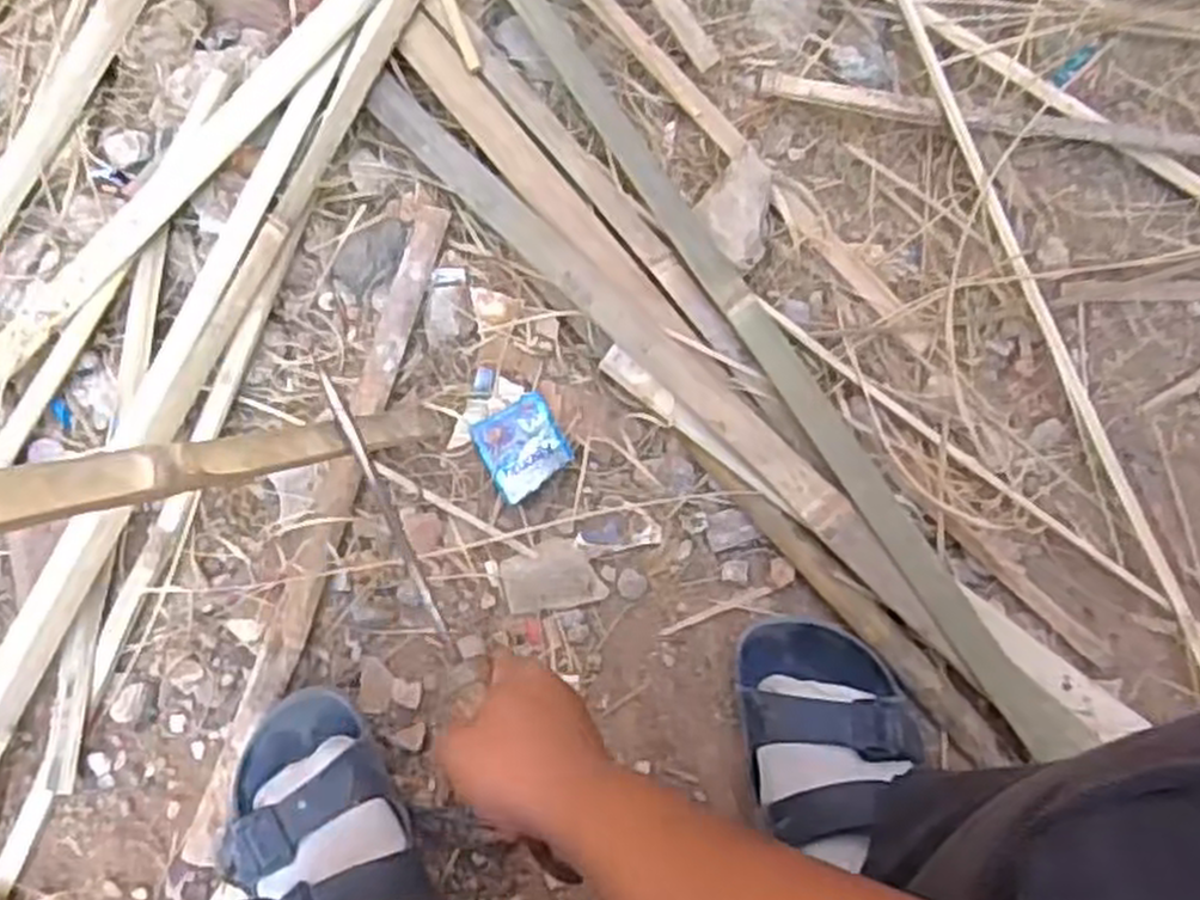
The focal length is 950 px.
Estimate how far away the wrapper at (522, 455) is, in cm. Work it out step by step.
Edge pixels: (490, 412), (538, 491)
Real size: about 6.9 cm
Size in the image = sqrt((538 - 490)^2 + (491 - 412)^2) = 92 px
Depth = focal length * real size / size in the image = 950 * 6.9 / 92 = 71.2 cm
